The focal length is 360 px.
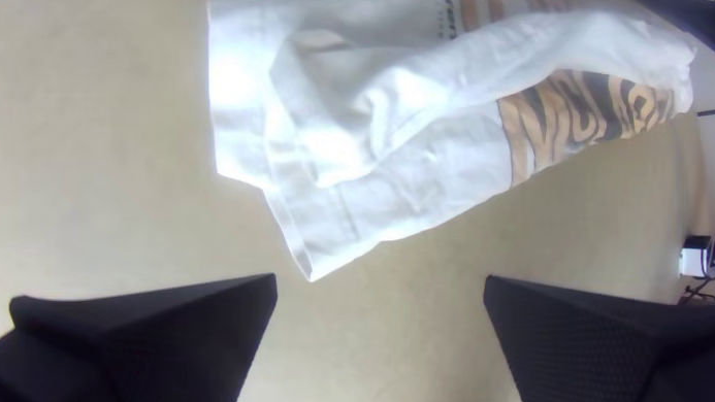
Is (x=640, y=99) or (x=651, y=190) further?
(x=651, y=190)

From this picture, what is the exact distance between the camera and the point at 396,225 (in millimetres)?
220

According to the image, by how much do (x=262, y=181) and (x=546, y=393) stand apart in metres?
0.167

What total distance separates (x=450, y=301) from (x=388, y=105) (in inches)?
5.63

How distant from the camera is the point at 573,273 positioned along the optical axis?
29.4 cm

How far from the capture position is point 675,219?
428mm

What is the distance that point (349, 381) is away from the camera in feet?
0.696

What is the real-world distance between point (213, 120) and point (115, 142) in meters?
0.060

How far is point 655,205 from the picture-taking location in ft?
1.263

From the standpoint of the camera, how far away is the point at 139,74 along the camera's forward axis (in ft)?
0.548

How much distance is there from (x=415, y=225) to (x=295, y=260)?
78 mm

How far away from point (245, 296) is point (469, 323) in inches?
8.06

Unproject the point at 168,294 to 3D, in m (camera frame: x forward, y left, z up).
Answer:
(0.069, 0.042, -0.021)

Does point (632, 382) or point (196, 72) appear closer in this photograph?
point (632, 382)

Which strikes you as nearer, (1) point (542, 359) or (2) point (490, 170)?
(1) point (542, 359)

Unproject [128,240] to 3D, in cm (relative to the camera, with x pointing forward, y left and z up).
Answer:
(16.7, 12.7, -2.2)

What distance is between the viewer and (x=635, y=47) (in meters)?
0.279

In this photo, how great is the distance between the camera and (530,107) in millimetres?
239

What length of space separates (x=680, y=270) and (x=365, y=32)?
0.688m

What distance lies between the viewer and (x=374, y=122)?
0.605ft

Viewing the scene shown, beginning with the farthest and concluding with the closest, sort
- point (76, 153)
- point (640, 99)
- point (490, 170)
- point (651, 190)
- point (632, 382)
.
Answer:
point (651, 190) > point (640, 99) > point (490, 170) > point (76, 153) > point (632, 382)

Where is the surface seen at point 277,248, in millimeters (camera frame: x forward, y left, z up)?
(197, 46, -27)

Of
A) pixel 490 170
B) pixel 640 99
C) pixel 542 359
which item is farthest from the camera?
pixel 640 99
